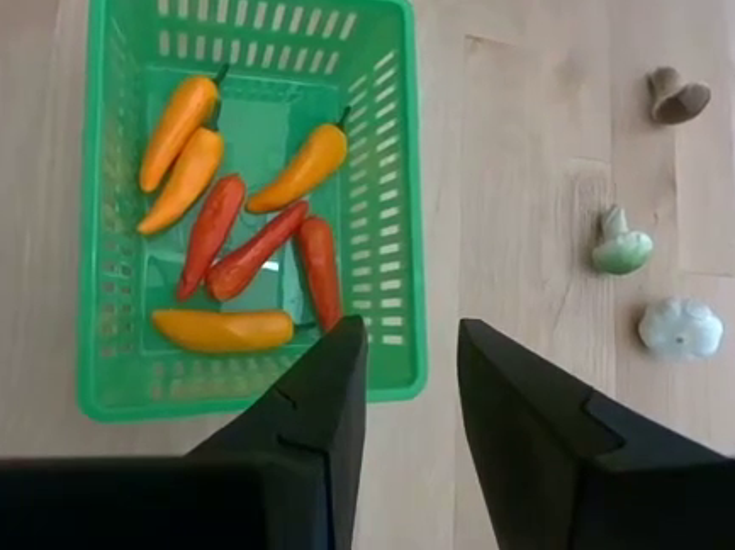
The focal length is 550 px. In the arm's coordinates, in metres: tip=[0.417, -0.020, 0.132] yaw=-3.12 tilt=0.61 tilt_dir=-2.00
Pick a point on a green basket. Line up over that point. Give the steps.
Green basket: at (248, 194)
Going straight down, the gripper lands at: (296, 346)
Gap right in the picture ~ -0.024 m
Gap up in the picture ~ 0.065 m
Picture right, in the arm's axes = (cos(yaw), sin(yaw)) = (cos(-3.12), sin(-3.12)) = (-1.000, -0.022)
Picture up, in the arm's axes = (-sin(yaw), cos(yaw)) = (0.022, -1.000)
Move = gap right * picture right + gap up * picture up = -0.024 * (-1.000, -0.022) + 0.065 * (0.022, -1.000) = (0.025, -0.064) m
New position = tip + move = (0.417, -0.020) + (0.025, -0.064) = (0.442, -0.084) m
Distance to move = sqrt(0.025**2 + (-0.064)**2) = 0.069 m
Lined up before the move (within 0.02 m)? 0.069 >= 0.02, so no
